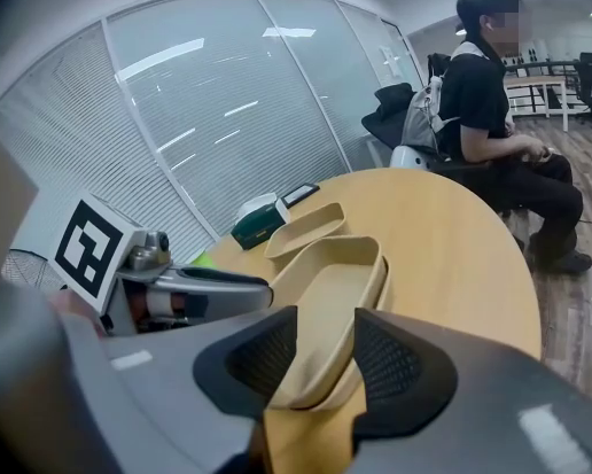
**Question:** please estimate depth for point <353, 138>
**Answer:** 129.8 cm

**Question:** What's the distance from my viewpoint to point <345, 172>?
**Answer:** 130.5 cm

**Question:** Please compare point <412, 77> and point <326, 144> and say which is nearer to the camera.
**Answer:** Point <326, 144>

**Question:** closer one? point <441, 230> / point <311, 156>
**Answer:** Point <441, 230>

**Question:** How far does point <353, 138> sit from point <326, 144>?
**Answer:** 33.2 cm

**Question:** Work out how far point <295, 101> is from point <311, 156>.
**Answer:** 41.3 cm

